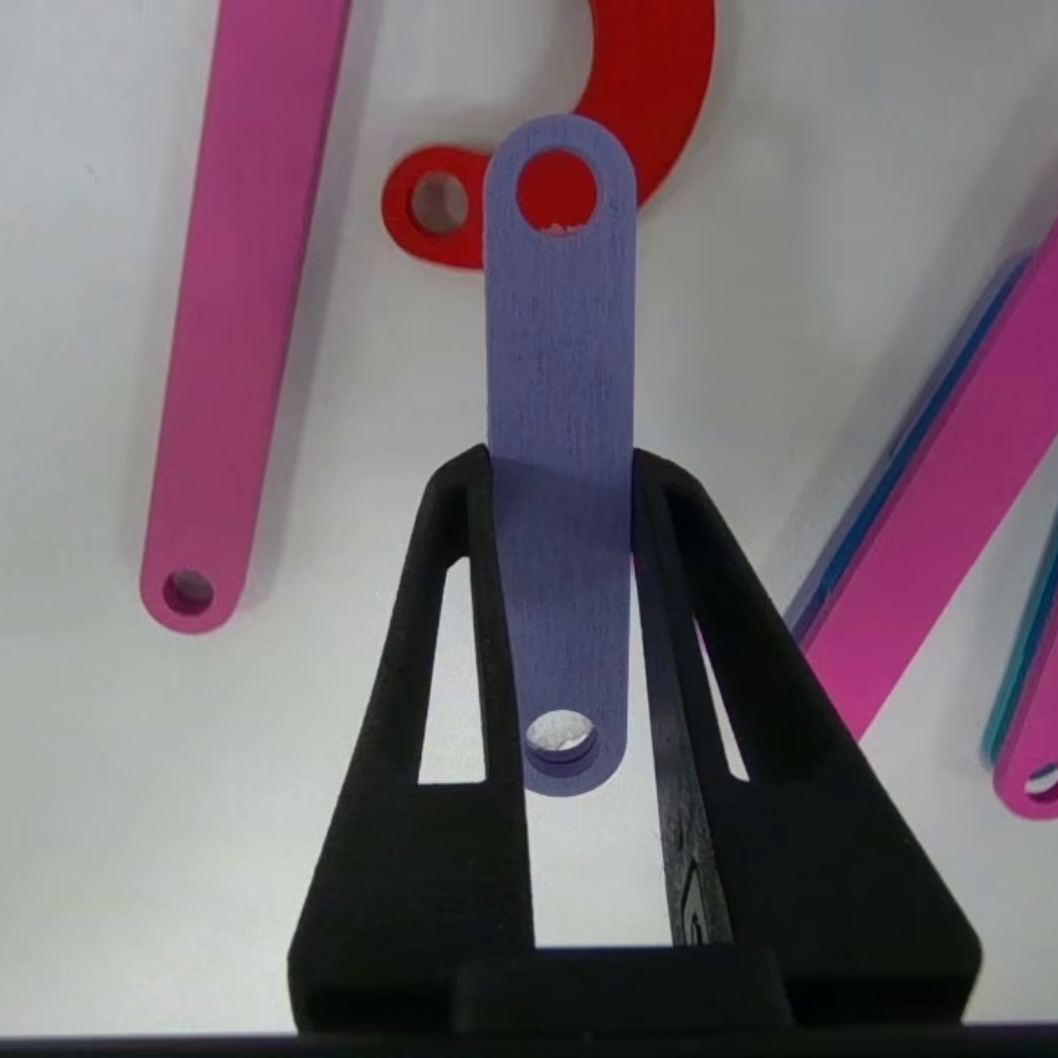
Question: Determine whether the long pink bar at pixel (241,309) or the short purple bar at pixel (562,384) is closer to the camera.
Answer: The short purple bar

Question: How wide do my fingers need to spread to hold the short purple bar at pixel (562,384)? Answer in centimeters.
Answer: 1.8 cm

